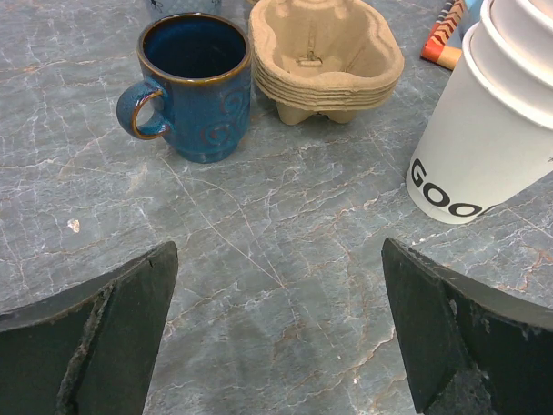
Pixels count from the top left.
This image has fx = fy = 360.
camera depth of the glossy dark blue ceramic mug located at (193, 81): 186 millimeters
which farther the point at (485, 316) vs the point at (40, 233): the point at (40, 233)
the veined grey stone-look tabletop located at (262, 304) distance to camera: 211 millimeters
